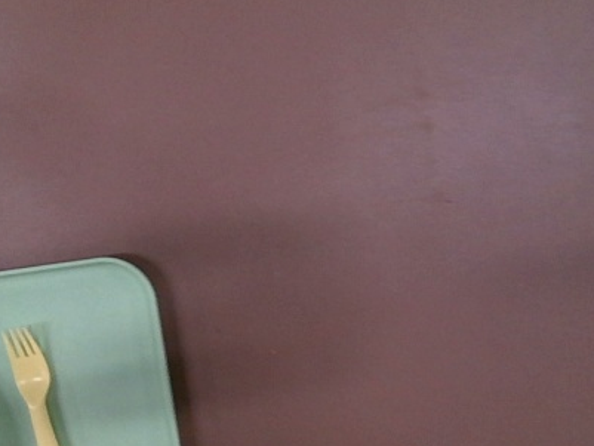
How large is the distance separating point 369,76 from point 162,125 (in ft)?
0.466

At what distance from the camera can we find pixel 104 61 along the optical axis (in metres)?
0.388

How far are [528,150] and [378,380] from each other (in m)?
0.182

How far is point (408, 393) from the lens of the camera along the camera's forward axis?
0.393 meters

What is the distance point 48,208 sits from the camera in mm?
394

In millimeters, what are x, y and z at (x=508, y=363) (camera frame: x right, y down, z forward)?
(143, 96, 390)

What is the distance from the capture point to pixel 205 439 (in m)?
0.400

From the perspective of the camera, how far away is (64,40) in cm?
38.9

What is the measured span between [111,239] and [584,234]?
31.8 cm

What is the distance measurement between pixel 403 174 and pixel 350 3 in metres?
0.116

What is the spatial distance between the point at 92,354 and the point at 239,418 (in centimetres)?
11.3

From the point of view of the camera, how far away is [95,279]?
0.392m

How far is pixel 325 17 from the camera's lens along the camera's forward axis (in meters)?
0.382

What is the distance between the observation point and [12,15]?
38.9cm

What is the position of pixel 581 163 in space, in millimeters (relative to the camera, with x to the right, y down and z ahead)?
(184, -38, 381)

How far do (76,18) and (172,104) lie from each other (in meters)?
0.088

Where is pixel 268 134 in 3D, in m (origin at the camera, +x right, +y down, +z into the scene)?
(-0.019, -0.059, 0.387)

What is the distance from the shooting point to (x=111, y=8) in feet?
1.268
